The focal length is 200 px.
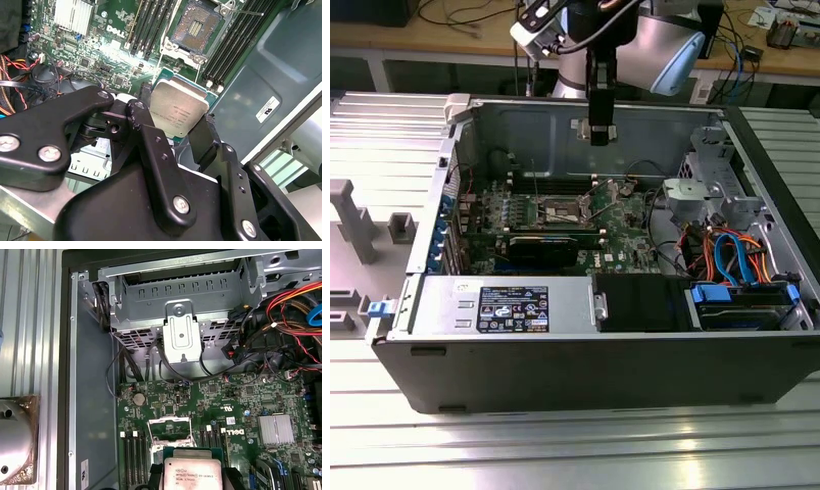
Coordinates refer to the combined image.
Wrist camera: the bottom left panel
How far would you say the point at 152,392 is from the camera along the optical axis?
0.285 metres

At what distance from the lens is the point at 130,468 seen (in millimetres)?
272
